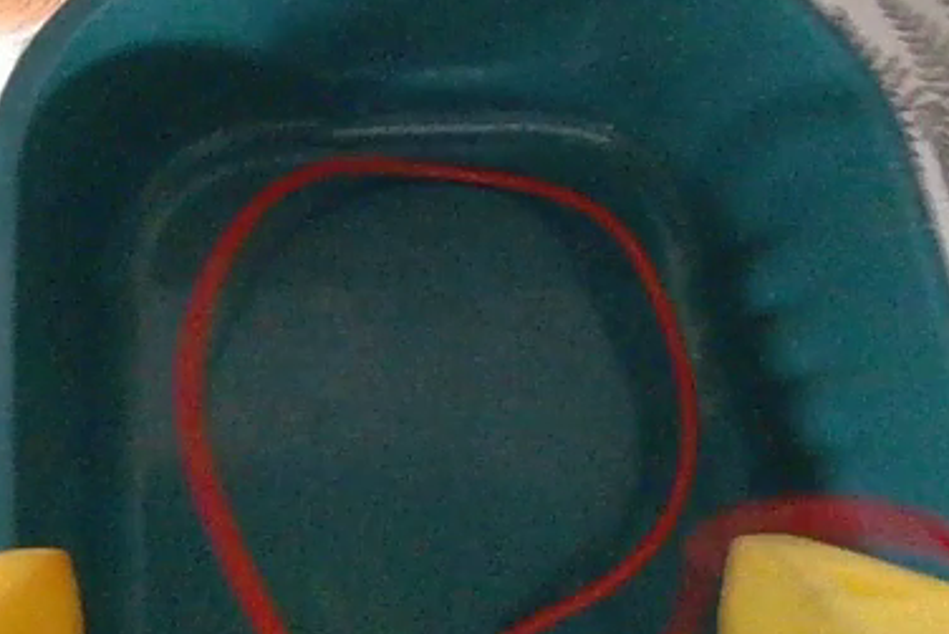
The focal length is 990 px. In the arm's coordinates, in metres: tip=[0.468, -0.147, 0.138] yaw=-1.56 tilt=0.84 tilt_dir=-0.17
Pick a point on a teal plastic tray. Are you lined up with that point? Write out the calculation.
Teal plastic tray: at (442, 415)
Spot straight below the gripper: (289, 604)
Offset right in the image: about 0.032 m
Offset up in the image: about 0.039 m
Image right, in the arm's axes = (cos(yaw), sin(yaw)) = (cos(-1.56), sin(-1.56)) = (0.011, -1.000)
Image up, in the arm's axes = (-sin(yaw), cos(yaw)) = (1.000, 0.011)
Move = offset right * image right + offset up * image up = 0.032 * (0.011, -1.000) + 0.039 * (1.000, 0.011) = (0.039, -0.032) m
Target = tip + move = (0.468, -0.147) + (0.039, -0.032) = (0.507, -0.179) m
Distance to move = sqrt(0.039^2 + (-0.032)^2) = 0.050 m
Lined up (within 0.02 m)? 0.050 >= 0.02, so no
